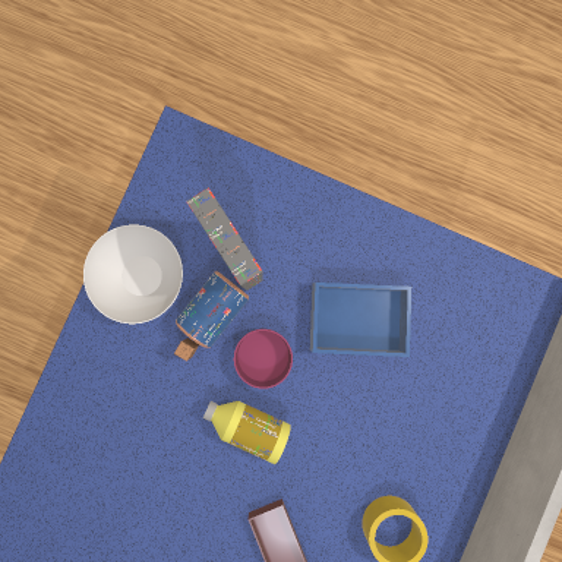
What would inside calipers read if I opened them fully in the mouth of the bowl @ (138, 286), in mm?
About 159 millimetres.

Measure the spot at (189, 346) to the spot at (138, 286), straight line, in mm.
About 152 millimetres.

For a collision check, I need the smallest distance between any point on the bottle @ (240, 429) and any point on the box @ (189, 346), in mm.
About 78 millimetres.

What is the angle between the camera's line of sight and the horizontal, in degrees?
About 86°.

